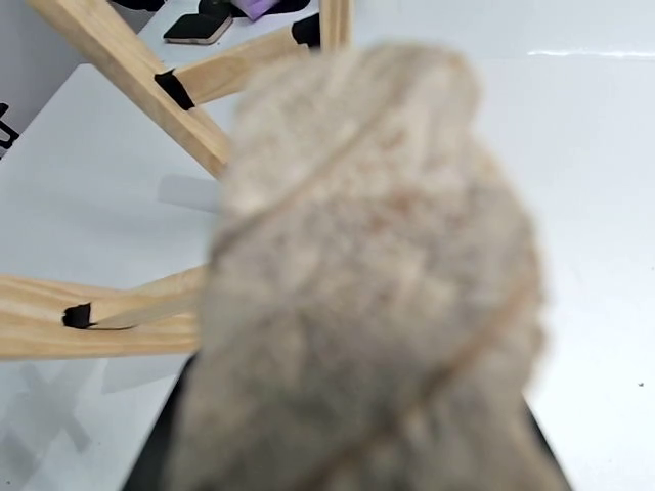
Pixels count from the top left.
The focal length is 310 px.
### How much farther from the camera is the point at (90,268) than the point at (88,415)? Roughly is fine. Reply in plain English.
Seen from the camera, the point at (90,268) lies further off than the point at (88,415) by about 0.07 m.

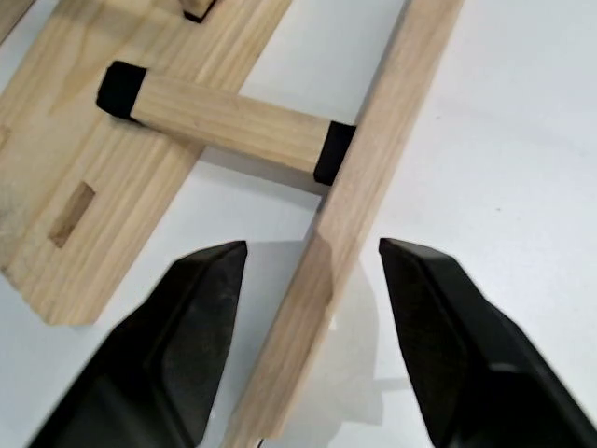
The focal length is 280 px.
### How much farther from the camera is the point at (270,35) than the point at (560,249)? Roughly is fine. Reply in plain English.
Seen from the camera, the point at (270,35) lies further off than the point at (560,249) by about 0.04 m.

